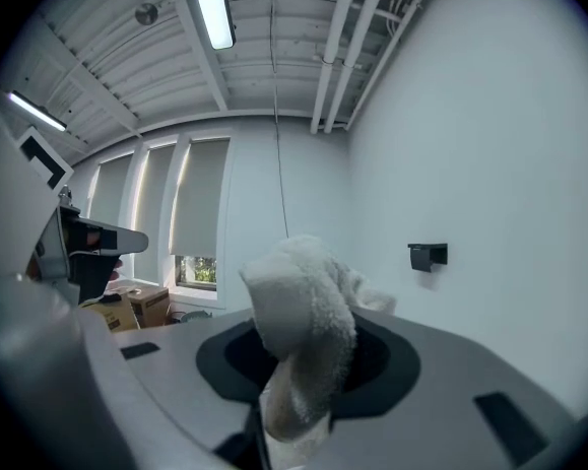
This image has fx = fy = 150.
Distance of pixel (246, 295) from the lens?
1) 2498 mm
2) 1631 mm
2)

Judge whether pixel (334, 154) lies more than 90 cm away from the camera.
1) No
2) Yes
2)

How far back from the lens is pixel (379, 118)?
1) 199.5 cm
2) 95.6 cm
2)

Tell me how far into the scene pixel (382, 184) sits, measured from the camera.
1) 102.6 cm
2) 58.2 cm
1)

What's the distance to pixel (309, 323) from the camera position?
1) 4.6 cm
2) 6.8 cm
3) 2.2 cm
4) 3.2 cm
2)

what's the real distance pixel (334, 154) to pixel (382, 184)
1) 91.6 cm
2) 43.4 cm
1)

